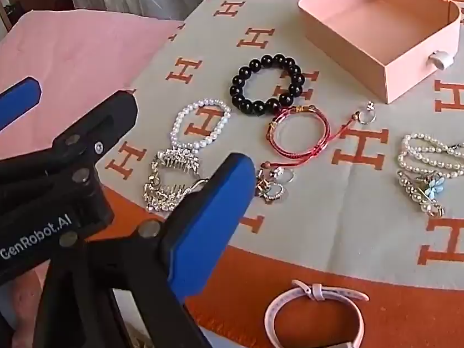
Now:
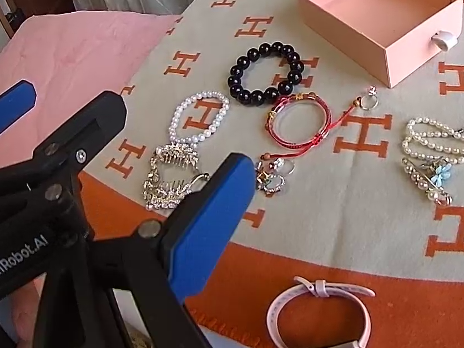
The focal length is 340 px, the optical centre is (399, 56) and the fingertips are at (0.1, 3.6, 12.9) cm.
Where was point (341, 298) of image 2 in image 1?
[336, 301]
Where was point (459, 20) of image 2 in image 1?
[456, 40]
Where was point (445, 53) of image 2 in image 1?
[441, 71]
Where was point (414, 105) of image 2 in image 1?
[410, 120]
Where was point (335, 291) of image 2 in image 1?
[331, 295]
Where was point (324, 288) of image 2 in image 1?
[320, 291]
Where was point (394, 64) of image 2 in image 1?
[392, 81]
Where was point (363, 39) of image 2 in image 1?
[363, 55]
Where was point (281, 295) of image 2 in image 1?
[278, 297]
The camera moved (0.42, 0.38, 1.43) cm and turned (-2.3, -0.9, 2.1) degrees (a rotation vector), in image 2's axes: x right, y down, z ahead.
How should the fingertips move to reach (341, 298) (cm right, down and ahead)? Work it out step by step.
Match in image 1: (336, 301)
Lens distortion: too large to triangulate
Depth by eye ≈ 18.3 cm
Right of the camera ≈ -3.9 cm
Down from the camera ≈ 16.1 cm
Offset = (right, down, depth) − fingertips = (-3.9, 16.1, 18.3) − (0.1, 3.6, 12.9) = (-4.0, 12.5, 5.4) cm
Between the fingers? no
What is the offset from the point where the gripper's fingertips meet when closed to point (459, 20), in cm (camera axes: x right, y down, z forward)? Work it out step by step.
Match in image 1: (456, 40)
Lens distortion: small
Without the rotation = (456, 40) rotated by (2.3, 0.9, -2.1) degrees = (461, 24)
Parallax in y = 24 − 20 = 4 px, too small to triangulate
Depth by eye ≈ 36.4 cm
Right of the camera ≈ 6.6 cm
Down from the camera ≈ -4.0 cm
Offset = (right, down, depth) − fingertips = (6.6, -4.0, 36.4) − (0.1, 3.6, 12.9) = (6.5, -7.6, 23.5) cm
Between the fingers? no
